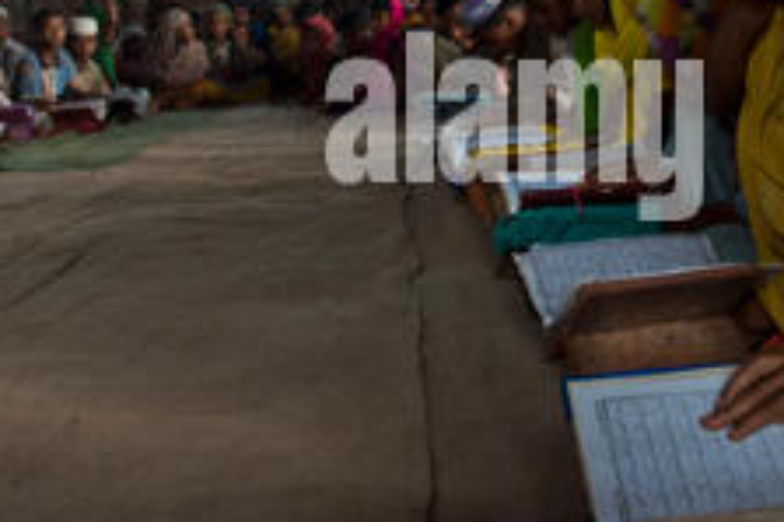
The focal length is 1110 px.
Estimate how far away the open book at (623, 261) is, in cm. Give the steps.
Edges: (528, 297), (705, 234)
Physical size ≈ 33.6 cm
Size in pixels = √((705 − 528)² + (297 − 234)²) = 188 px
Depth = focal length × physical size ÷ size in pixels = 1110 × 33.6 ÷ 188 = 198.4 cm
